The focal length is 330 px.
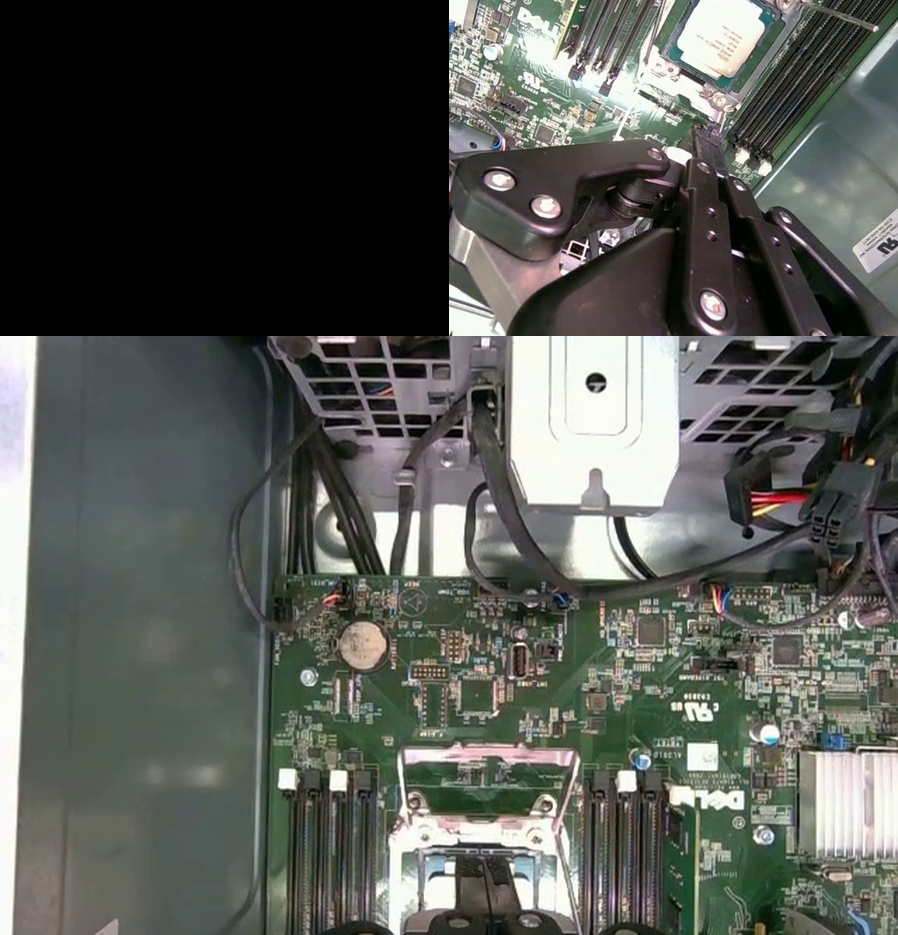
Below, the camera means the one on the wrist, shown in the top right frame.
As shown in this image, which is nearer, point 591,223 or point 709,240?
point 709,240

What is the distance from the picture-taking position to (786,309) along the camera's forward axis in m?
0.072

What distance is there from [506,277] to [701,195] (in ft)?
0.191

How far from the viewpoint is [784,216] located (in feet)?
0.394

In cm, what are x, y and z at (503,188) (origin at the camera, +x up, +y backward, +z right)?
(-0.4, -6.9, -3.6)

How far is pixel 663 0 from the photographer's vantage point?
0.630ft

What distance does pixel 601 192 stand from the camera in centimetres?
10.3

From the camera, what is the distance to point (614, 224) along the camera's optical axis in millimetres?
110

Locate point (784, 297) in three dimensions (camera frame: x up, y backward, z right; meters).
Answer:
(-0.030, -0.074, 0.025)

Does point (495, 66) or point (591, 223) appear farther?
point (495, 66)

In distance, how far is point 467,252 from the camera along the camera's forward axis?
72mm

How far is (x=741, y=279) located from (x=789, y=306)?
0.016 metres

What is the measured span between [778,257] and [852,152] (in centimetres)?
13.0

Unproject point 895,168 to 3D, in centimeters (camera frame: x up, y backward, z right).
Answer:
(0.0, -15.9, 10.9)

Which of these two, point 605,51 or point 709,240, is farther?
point 605,51

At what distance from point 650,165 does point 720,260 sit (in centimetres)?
4.4

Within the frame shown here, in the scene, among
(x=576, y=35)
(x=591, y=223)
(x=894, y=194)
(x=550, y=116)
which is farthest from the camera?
(x=550, y=116)

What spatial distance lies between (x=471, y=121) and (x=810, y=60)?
9.44 inches

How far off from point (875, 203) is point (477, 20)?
24.9 cm

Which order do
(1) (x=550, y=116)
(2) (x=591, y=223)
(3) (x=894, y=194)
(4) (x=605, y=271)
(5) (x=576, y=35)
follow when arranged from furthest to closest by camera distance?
(1) (x=550, y=116) > (5) (x=576, y=35) > (3) (x=894, y=194) > (2) (x=591, y=223) > (4) (x=605, y=271)

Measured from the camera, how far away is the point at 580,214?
0.320ft

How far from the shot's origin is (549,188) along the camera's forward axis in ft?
0.250

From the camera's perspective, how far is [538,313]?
5.4cm
